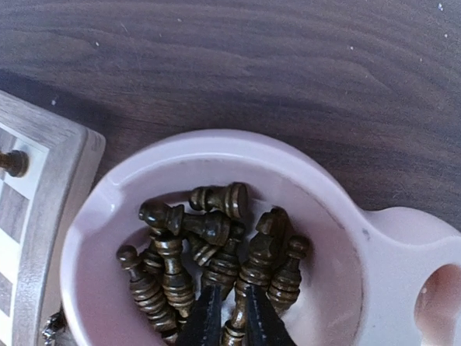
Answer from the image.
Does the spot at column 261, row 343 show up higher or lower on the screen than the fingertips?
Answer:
Lower
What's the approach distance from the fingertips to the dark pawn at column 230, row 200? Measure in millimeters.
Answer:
34 mm
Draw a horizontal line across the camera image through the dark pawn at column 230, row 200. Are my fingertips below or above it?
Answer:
Below
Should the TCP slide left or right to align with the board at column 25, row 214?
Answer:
Left
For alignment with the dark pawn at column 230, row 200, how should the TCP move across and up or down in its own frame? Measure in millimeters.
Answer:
Left: 1 mm and up: 24 mm
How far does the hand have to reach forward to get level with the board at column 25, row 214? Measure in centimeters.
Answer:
3.7 cm
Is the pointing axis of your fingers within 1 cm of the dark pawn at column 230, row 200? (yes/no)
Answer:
No
